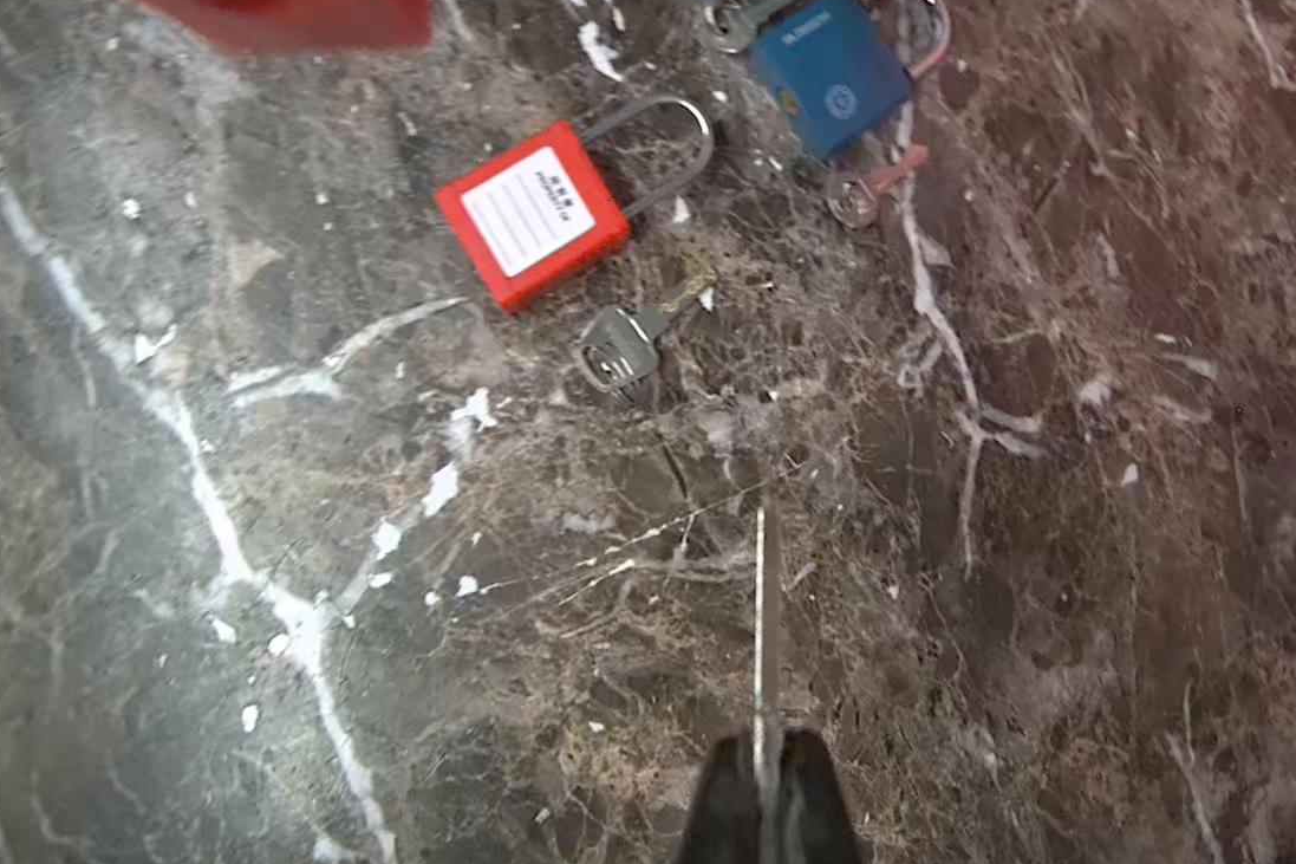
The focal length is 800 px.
The distance from the white label located at column 526, row 207 to the key located at column 620, row 336 is 48 mm.
The white label located at column 526, row 207 is approximately 31 mm in width.
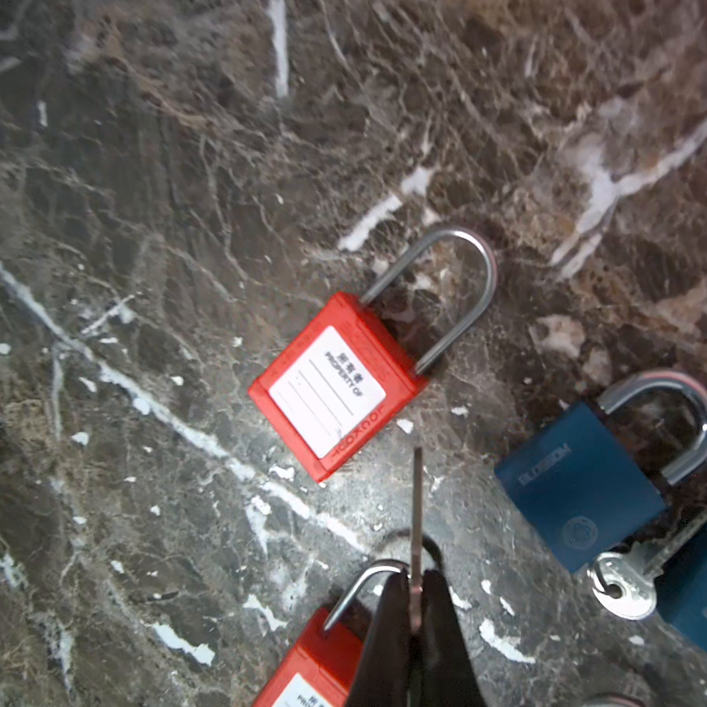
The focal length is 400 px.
The distance from the blue padlock located at column 574, row 482 to the long-shackled red padlock located at column 342, row 379 is 75 mm.
